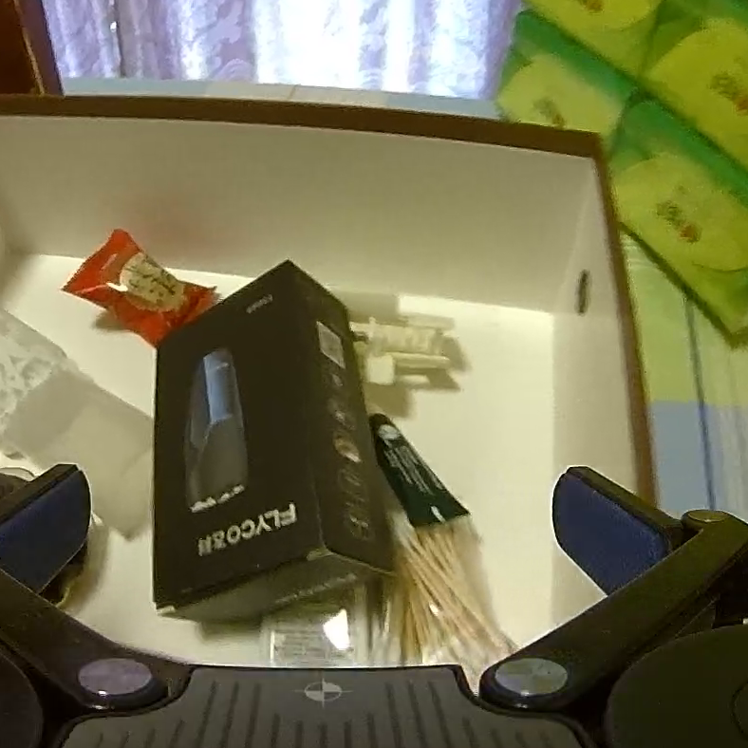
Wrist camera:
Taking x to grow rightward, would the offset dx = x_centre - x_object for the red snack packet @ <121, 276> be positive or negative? Positive
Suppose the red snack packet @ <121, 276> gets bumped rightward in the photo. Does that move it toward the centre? Yes
